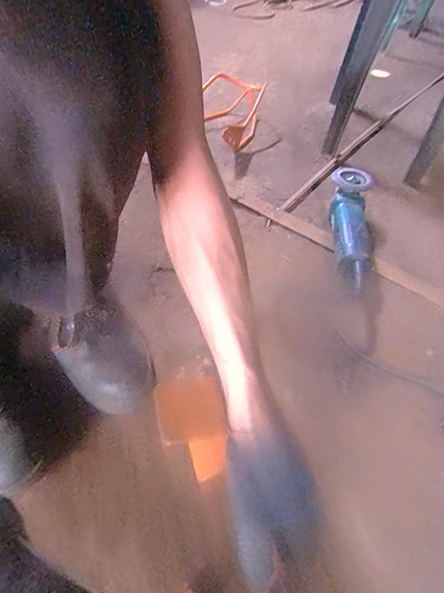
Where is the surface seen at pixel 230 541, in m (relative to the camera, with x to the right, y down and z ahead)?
(0.009, 0.267, 0.349)

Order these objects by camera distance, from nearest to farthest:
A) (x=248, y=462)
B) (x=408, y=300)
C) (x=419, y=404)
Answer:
1. (x=248, y=462)
2. (x=419, y=404)
3. (x=408, y=300)

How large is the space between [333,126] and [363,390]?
2.396ft

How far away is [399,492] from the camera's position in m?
0.393

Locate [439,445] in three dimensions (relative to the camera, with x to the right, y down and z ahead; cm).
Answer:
(28.8, 19.7, 42.5)

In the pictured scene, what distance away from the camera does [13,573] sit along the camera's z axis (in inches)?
7.46

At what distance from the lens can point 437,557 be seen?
1.133 feet

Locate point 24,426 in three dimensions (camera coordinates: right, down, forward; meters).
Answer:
(-0.231, 0.152, 0.376)

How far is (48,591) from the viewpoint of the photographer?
196 mm

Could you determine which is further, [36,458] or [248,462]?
[36,458]

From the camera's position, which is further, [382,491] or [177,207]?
[382,491]

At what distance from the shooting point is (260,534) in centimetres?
24.9

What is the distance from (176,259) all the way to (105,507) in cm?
29.6

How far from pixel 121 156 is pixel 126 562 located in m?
0.399

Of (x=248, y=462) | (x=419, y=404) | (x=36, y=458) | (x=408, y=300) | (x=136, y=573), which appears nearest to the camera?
(x=248, y=462)

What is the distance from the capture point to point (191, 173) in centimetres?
27.1

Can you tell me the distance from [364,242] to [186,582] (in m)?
0.556

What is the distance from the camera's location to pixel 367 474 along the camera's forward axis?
411 mm

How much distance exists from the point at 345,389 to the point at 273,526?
11.17 inches

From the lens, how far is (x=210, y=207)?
0.913ft

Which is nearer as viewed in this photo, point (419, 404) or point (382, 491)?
point (382, 491)

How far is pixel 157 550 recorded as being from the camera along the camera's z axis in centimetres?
34.6

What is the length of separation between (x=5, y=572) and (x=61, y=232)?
0.794ft
